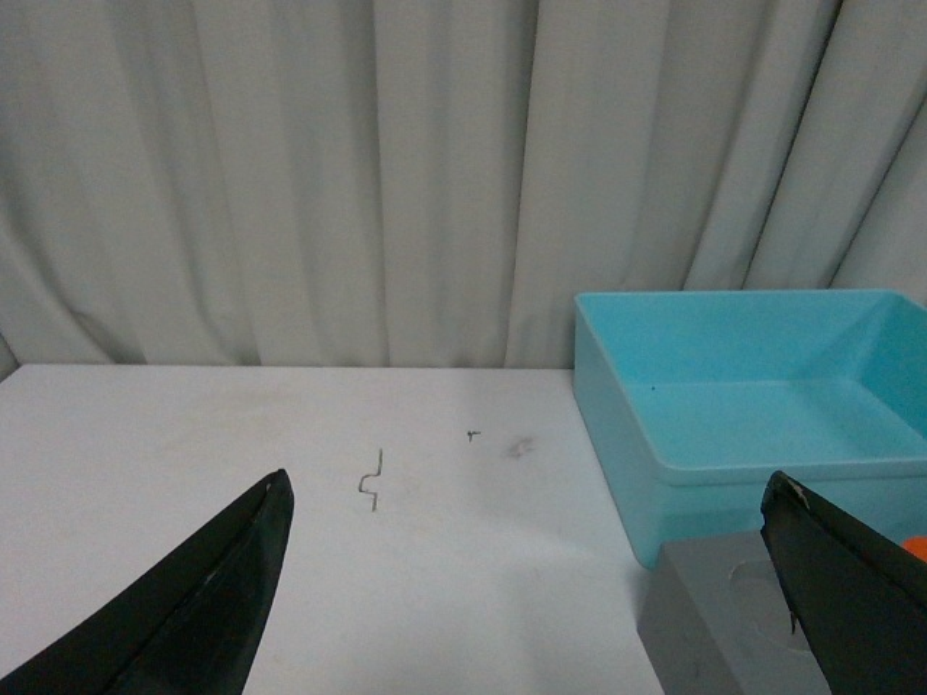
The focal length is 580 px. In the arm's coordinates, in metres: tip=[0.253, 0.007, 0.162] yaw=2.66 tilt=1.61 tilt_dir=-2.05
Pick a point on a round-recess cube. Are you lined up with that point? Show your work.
Round-recess cube: pixel (717, 616)
Where the gripper would land if lowered vertically: below the image
Gap right in the image ≈ 0.119 m
Gap up in the image ≈ 0.105 m
Image right, in the arm's axes = (cos(yaw), sin(yaw)) = (cos(2.66), sin(2.66)) = (-0.886, 0.463)
Image up, in the arm's axes = (-sin(yaw), cos(yaw)) = (-0.463, -0.886)
Move = gap right * image right + gap up * image up = 0.119 * (-0.886, 0.463) + 0.105 * (-0.463, -0.886) = (-0.154, -0.038) m
New position = tip + move = (0.253, 0.007) + (-0.154, -0.038) = (0.099, -0.031) m
Length of the move = sqrt((-0.154)^2 + (-0.038)^2) = 0.159 m
Lined up (within 0.02 m)? 0.159 >= 0.02, so no
